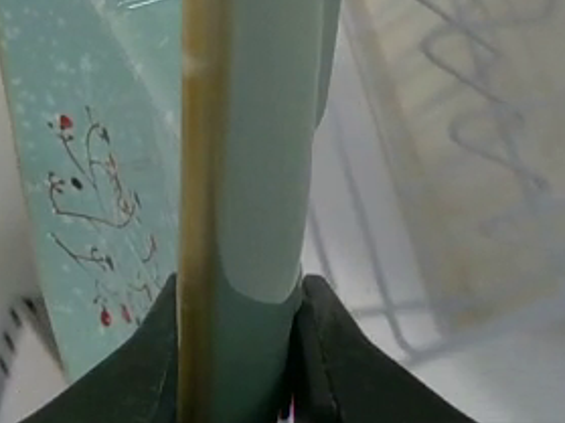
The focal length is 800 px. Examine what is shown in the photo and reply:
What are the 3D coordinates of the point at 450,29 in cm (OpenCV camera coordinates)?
(8.7, -9.5, 41.0)

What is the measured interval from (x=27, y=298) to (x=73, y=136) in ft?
2.347

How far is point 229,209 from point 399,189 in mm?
359

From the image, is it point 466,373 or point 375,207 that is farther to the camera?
point 375,207

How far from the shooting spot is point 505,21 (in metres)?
0.385

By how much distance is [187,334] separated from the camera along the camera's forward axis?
105mm

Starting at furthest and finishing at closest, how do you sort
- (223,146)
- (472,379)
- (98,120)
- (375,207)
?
(375,207)
(472,379)
(98,120)
(223,146)

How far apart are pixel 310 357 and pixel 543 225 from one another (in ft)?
0.944

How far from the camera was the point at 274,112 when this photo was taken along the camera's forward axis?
9.2 cm

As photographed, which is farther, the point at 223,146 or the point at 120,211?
the point at 120,211

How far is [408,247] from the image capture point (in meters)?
0.440

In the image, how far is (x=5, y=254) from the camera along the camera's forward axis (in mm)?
822

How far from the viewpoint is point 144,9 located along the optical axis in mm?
157

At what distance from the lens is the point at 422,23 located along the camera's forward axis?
0.425 m

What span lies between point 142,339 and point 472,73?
1.062ft

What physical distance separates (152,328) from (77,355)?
127 millimetres

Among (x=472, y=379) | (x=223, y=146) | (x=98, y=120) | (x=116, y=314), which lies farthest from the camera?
(x=472, y=379)

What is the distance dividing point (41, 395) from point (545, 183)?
22.14 inches

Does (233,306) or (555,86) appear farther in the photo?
(555,86)

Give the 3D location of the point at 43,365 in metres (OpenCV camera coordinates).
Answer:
(-0.230, 0.147, 0.764)

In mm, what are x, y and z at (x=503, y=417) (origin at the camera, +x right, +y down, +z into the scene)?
(106, 99, 391)

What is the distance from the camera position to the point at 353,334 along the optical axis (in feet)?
0.364

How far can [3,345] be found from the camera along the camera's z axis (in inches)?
34.35
